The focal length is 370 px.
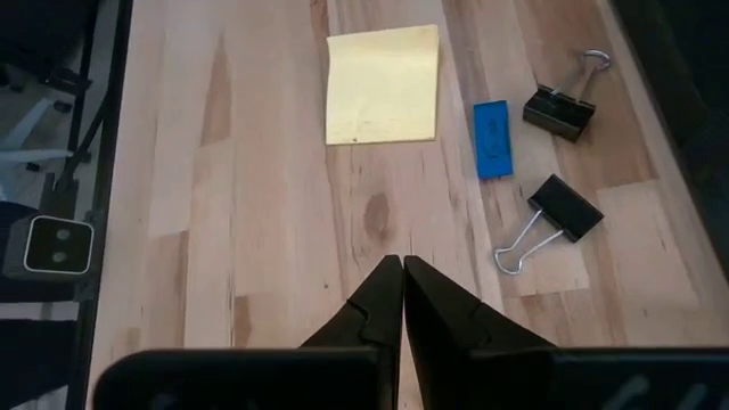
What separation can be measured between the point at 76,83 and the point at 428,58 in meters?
2.439

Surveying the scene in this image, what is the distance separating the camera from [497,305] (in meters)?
0.198

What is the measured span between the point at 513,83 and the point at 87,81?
2.420 meters

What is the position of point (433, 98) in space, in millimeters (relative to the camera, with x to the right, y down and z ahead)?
(41, -70, 238)

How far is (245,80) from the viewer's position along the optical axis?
0.306 metres

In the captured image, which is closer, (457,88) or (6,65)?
(457,88)

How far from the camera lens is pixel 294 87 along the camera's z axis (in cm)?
28.5

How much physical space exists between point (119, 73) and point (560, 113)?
406 mm

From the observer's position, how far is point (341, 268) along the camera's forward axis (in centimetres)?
23.5

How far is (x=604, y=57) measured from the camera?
8.22 inches

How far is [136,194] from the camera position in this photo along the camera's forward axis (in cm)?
31.8

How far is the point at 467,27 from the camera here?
0.245m

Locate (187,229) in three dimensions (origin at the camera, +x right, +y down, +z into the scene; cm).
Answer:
(-14.3, 1.8, 28.8)

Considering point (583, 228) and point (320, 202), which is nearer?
point (583, 228)

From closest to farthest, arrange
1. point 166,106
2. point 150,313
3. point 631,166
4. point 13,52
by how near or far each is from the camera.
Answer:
point 631,166 → point 150,313 → point 166,106 → point 13,52

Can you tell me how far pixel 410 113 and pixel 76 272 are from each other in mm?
290

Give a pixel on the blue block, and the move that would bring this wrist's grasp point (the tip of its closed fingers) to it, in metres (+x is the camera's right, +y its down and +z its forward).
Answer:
(491, 139), offset (0.060, -0.057, 0.105)

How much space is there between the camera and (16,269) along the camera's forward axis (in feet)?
0.862
